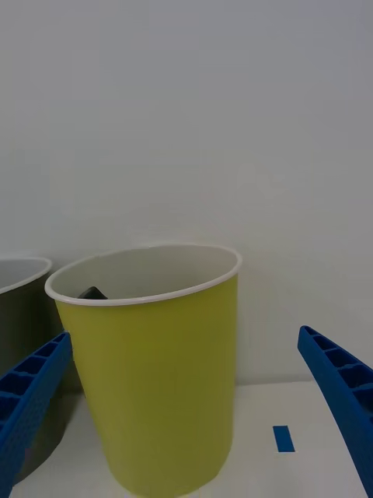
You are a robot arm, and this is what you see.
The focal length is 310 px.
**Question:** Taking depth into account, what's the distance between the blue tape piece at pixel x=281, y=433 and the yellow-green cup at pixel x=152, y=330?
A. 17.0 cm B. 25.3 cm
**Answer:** B. 25.3 cm

